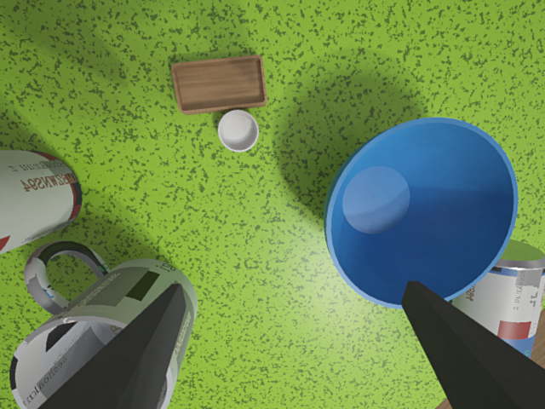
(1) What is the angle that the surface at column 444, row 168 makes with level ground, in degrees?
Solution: 61
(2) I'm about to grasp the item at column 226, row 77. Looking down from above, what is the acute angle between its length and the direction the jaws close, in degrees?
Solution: 6
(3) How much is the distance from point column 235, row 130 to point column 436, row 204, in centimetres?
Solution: 18
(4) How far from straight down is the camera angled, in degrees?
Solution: 13
